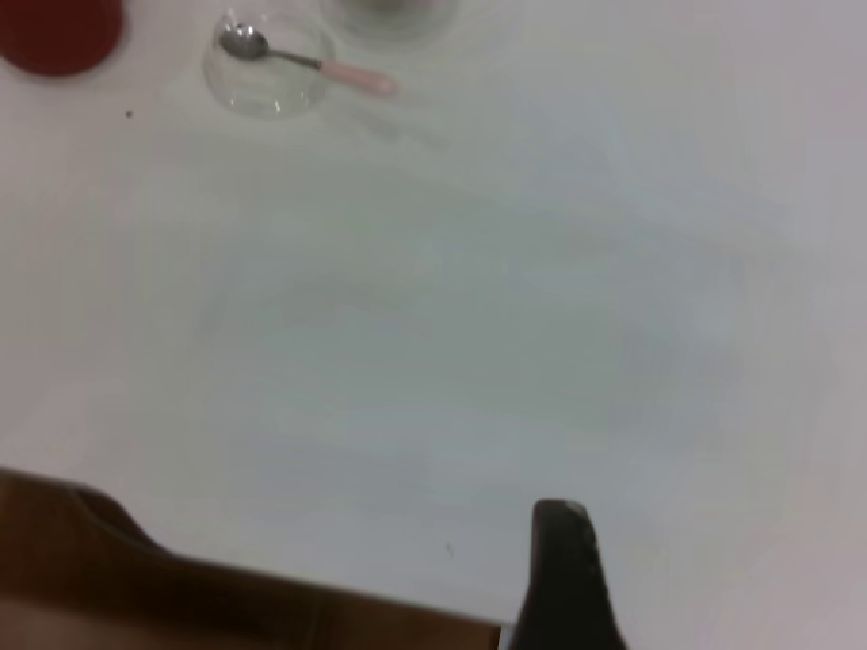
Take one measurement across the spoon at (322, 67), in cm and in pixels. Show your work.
Real size: about 12.3 cm
Edge pixels: (221, 34), (393, 91)
Apparent size = sqrt((393 - 221)^2 + (91 - 34)^2) = 181 px
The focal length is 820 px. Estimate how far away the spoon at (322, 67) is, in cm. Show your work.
Depth = focal length * real size / apparent size = 820 * 12.3 / 181 = 55.7 cm
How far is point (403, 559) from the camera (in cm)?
44.0
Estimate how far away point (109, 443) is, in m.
0.46
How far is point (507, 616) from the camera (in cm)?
43.1
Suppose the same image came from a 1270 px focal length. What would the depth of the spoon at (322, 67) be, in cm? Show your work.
Depth = focal length * real size / apparent size = 1270 * 12.3 / 181 = 86.3 cm
